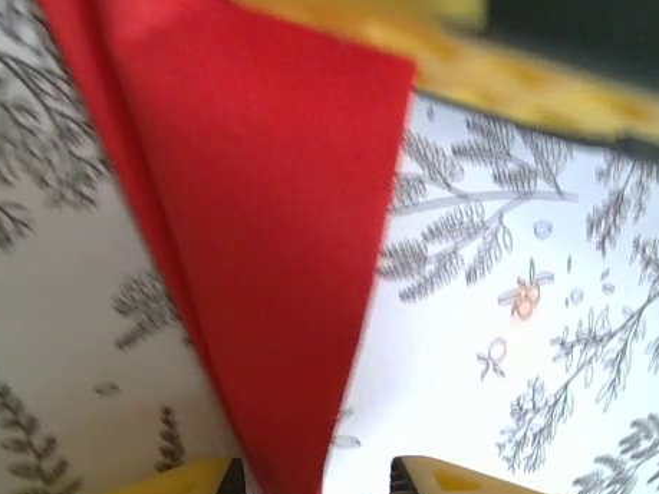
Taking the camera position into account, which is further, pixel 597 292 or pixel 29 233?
pixel 597 292

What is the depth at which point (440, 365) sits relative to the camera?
0.120 meters

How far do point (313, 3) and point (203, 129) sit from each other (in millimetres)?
22

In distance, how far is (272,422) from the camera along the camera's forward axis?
0.087 metres

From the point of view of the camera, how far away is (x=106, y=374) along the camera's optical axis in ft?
0.266

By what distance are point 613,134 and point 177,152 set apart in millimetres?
62

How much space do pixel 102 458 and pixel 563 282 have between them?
11.2 centimetres

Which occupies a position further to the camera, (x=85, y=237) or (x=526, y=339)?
(x=526, y=339)

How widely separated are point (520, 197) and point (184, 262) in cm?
8.1

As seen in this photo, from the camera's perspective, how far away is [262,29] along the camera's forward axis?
72 mm

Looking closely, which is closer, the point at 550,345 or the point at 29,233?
the point at 29,233

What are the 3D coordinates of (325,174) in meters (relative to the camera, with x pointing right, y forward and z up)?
(-0.001, 0.076, 0.010)

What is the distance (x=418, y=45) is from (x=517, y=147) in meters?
0.070

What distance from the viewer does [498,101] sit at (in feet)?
0.275

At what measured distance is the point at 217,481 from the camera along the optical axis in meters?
0.077

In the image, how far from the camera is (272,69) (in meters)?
0.073

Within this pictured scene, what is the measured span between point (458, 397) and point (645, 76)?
88 millimetres

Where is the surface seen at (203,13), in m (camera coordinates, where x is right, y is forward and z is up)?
(-0.016, 0.072, 0.030)

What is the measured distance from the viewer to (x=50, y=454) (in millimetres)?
78

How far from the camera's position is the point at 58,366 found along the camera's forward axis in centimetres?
7.7

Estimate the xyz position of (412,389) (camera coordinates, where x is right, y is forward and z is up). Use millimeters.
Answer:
(17, 116, -30)
